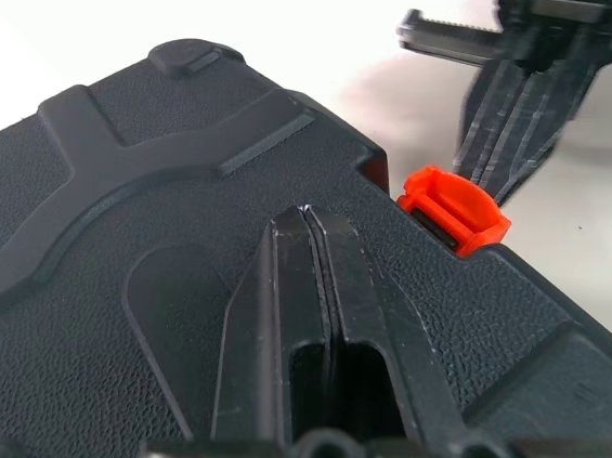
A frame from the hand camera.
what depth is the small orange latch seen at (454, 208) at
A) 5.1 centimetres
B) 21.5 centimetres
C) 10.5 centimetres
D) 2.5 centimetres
C) 10.5 centimetres

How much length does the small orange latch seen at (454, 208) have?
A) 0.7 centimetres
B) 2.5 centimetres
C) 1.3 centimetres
B) 2.5 centimetres

